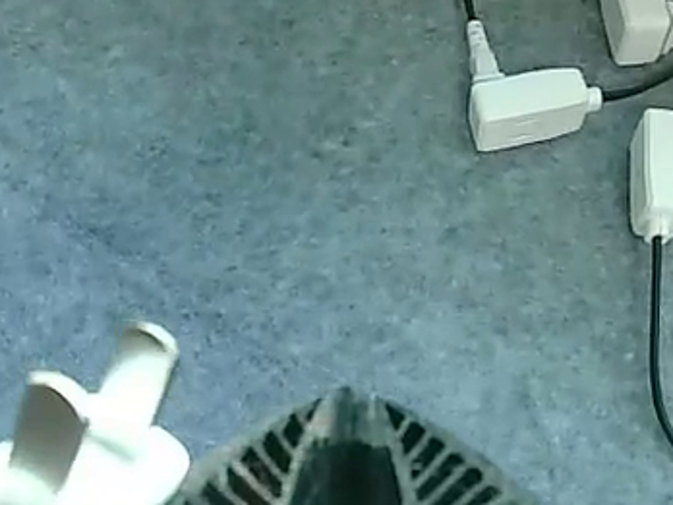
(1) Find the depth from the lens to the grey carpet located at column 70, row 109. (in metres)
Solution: 0.422
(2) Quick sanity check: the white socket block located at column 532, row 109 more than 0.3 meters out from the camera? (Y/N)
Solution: Y
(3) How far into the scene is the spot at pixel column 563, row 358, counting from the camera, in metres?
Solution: 0.350
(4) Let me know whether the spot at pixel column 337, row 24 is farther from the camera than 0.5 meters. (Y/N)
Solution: N
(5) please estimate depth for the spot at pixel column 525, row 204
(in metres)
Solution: 0.379
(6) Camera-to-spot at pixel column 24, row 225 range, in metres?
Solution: 0.400
